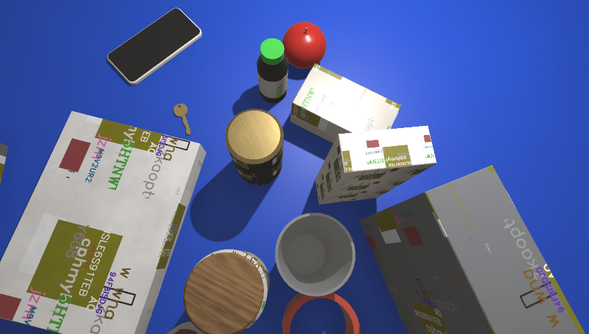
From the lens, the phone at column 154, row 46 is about 51.4 centimetres away.
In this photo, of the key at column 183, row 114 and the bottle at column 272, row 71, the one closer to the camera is the bottle.
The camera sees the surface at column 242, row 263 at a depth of 31.1 centimetres.
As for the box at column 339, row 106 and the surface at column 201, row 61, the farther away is the surface at column 201, row 61.
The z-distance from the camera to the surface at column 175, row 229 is 43.0 centimetres.
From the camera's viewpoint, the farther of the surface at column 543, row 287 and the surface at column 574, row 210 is the surface at column 574, row 210.
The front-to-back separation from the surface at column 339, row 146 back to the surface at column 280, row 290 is 13.6 centimetres.
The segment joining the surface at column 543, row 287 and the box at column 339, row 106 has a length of 29.0 centimetres.
